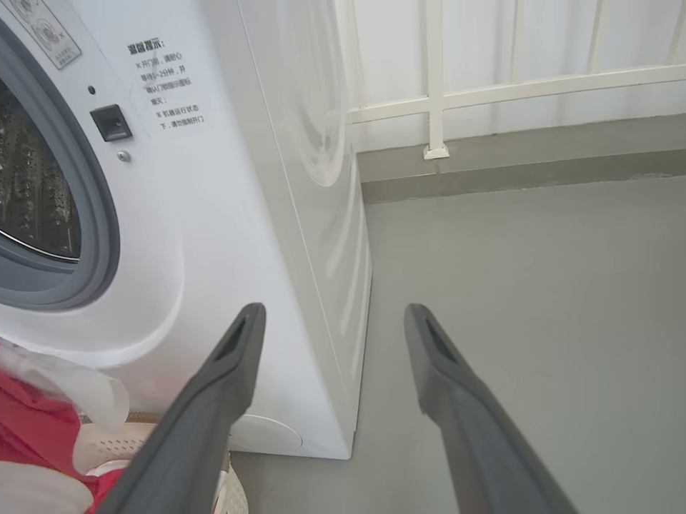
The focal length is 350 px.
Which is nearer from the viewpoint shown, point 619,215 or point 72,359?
point 72,359

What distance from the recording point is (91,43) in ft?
0.683

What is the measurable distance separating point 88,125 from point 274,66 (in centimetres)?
13.8

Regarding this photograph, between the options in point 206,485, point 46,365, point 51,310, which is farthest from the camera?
point 51,310

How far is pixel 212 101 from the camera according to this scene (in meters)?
0.205

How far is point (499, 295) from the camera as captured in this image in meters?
0.703

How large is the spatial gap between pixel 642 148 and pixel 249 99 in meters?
1.118

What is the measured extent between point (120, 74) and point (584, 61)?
3.987ft

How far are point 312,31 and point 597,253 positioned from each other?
2.325 feet

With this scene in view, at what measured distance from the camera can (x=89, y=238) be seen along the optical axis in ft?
0.968

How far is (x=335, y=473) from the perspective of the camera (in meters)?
0.464

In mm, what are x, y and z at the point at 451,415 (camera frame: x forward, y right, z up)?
(74, 23, -34)

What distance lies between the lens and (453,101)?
1.066 metres

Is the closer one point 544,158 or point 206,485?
point 206,485

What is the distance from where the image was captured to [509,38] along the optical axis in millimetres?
1002

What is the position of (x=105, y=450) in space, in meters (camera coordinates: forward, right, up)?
(0.455, -0.339, -0.276)

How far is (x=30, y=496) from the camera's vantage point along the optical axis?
254 millimetres

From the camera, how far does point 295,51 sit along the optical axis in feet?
1.057

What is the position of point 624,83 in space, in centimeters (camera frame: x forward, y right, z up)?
(99.9, 76.3, 46.9)

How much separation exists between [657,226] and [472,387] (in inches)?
38.40

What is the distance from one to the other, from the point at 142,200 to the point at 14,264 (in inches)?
11.27

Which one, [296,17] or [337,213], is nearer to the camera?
[296,17]

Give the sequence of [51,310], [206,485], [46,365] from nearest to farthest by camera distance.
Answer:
[206,485] → [46,365] → [51,310]
